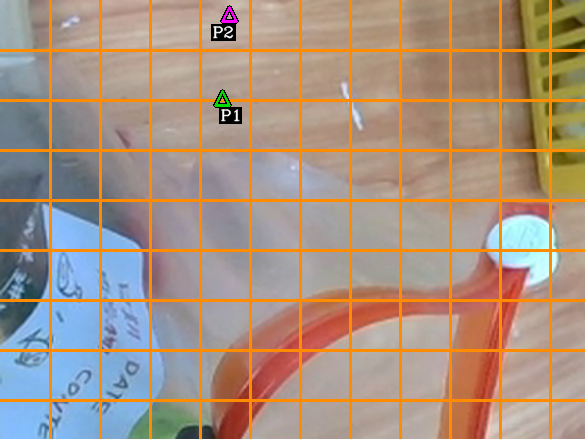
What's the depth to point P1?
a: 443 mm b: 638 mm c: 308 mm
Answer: a
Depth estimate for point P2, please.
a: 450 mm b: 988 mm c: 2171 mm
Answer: a
